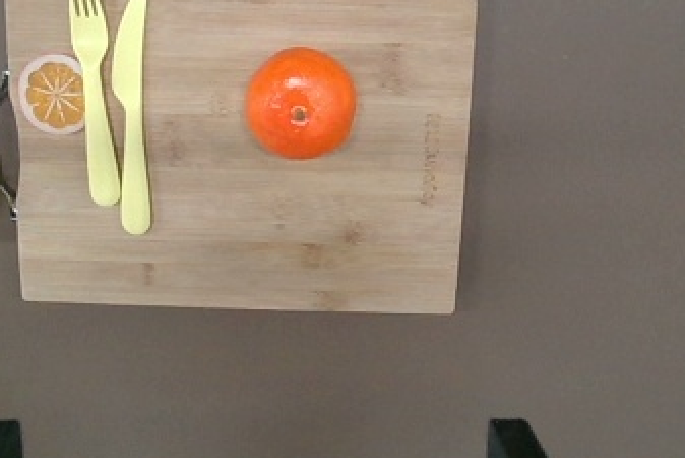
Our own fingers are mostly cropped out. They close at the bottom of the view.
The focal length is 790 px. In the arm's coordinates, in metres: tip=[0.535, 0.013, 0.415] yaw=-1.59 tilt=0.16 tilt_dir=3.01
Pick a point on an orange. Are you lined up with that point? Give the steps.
Orange: pixel (303, 94)
Spot straight below the gripper: (300, 100)
Gap right in the picture ≈ 0.002 m
Gap up in the picture ≈ 0.004 m
Picture right, in the arm's axes = (cos(yaw), sin(yaw)) = (cos(-1.59), sin(-1.59)) = (-0.019, -1.000)
Picture up, in the arm's axes = (-sin(yaw), cos(yaw)) = (1.000, -0.019)
Move = gap right × picture right + gap up × picture up = 0.002 × (-0.019, -1.000) + 0.004 × (1.000, -0.019) = (0.004, -0.002) m
New position = tip + move = (0.535, 0.013) + (0.004, -0.002) = (0.539, 0.011) m
Distance to move = √(0.004² + (-0.002)²) = 0.004 m
Lined up (within 0.02 m)? 0.004 < 0.02, so yes
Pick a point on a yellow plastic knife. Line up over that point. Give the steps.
Yellow plastic knife: pixel (127, 64)
Spot straight below the gripper: (300, 100)
Gap right in the picture ≈ -0.123 m
Gap up in the picture ≈ 0.018 m
Picture right, in the arm's axes = (cos(yaw), sin(yaw)) = (cos(-1.59), sin(-1.59)) = (-0.019, -1.000)
Picture up, in the arm's axes = (-sin(yaw), cos(yaw)) = (1.000, -0.019)
Move = gap right × picture right + gap up × picture up = -0.123 × (-0.019, -1.000) + 0.018 × (1.000, -0.019) = (0.020, 0.123) m
New position = tip + move = (0.535, 0.013) + (0.020, 0.123) = (0.555, 0.136) m
Distance to move = √(0.020² + 0.123²) = 0.125 m
Lined up before moving (within 0.02 m)? 0.125 ≥ 0.02, so no
